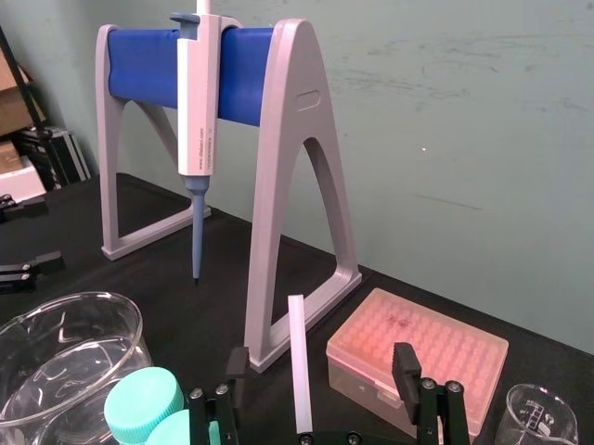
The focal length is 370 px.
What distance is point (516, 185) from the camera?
55.6 centimetres

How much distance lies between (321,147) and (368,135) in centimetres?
40.4

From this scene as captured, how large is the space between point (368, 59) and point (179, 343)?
52.2 centimetres

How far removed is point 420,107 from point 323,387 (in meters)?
0.469

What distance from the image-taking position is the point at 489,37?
49.3 cm

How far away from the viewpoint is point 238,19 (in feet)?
2.391

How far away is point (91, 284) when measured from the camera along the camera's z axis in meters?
0.444

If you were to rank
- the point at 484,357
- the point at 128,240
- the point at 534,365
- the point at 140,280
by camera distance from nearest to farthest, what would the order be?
1. the point at 484,357
2. the point at 534,365
3. the point at 140,280
4. the point at 128,240

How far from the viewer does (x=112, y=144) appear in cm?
43.5

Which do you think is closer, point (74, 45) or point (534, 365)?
point (534, 365)

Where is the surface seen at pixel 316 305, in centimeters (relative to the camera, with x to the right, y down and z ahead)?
(1.6, 7.9, 37.4)

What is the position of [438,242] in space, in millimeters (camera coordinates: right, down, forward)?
(258, 26, 683)

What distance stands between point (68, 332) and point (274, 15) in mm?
644

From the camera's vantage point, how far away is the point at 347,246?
0.385m

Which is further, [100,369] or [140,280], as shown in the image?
[140,280]

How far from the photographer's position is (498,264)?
0.630 metres

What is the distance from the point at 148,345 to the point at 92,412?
17.8cm

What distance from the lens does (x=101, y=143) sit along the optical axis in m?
0.435

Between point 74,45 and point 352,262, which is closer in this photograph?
point 352,262

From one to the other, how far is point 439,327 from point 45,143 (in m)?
1.065

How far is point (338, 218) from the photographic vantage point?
1.174 feet

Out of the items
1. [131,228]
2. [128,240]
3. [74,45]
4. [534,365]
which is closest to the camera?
[534,365]

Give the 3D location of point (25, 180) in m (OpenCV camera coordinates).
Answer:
(-1.063, -0.186, 1.398)
